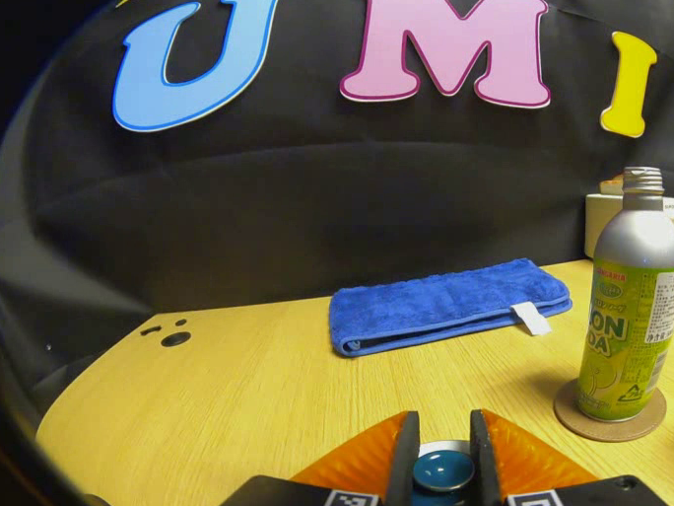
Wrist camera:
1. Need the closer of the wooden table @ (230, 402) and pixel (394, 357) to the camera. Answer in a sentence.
The closer one is the wooden table @ (230, 402).
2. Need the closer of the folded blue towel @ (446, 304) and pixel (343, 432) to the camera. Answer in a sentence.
The closer one is pixel (343, 432).
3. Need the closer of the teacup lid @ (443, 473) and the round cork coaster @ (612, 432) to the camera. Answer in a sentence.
The closer one is the teacup lid.
